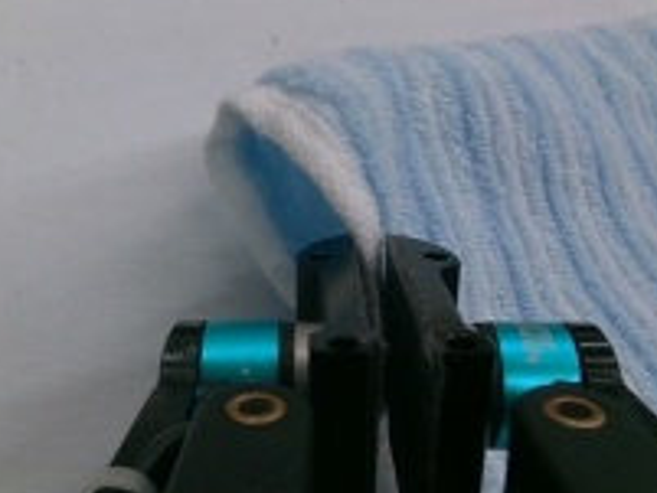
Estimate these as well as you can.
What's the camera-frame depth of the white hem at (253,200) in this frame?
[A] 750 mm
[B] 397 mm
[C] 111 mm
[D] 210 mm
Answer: [C] 111 mm
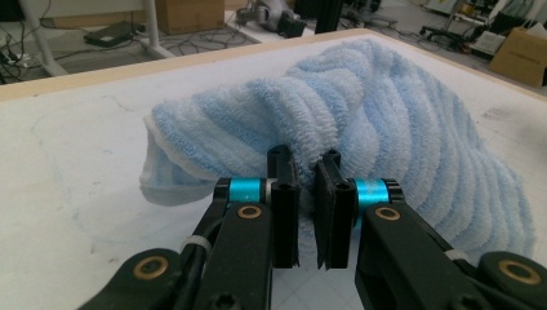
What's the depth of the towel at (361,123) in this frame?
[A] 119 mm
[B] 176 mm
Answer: [A] 119 mm
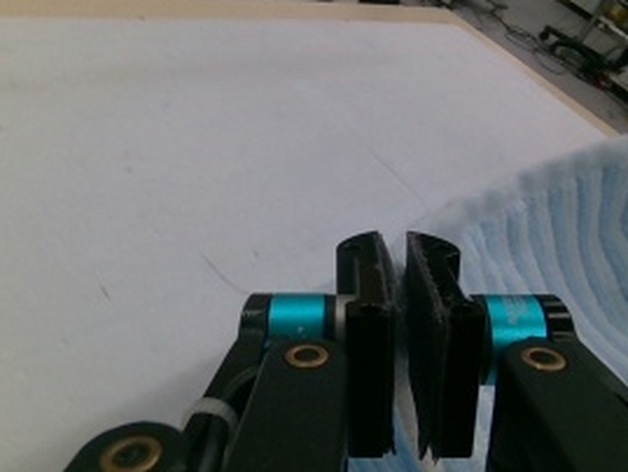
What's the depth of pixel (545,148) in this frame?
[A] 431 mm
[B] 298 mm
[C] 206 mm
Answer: [A] 431 mm
